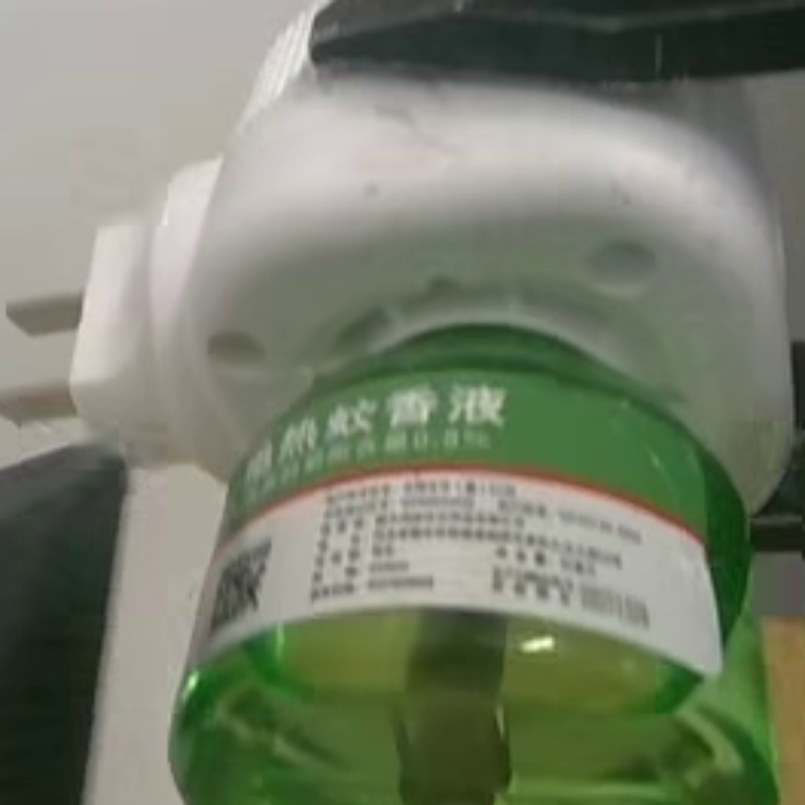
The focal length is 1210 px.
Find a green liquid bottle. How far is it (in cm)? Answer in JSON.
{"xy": [474, 693], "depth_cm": 7.4}
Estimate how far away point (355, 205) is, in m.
0.090
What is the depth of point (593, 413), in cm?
8.4
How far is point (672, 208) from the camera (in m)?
0.088
